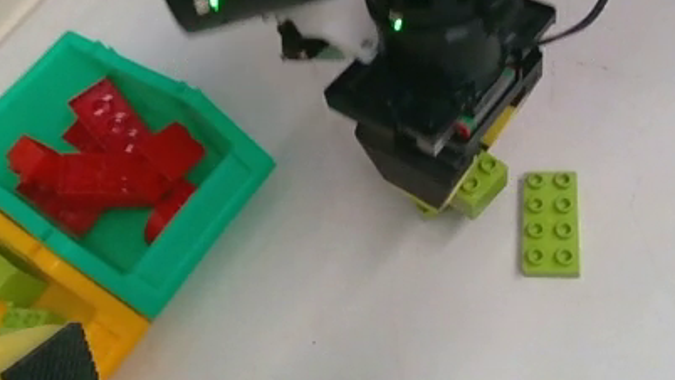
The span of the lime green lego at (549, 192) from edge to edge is 3.0 centimetres.
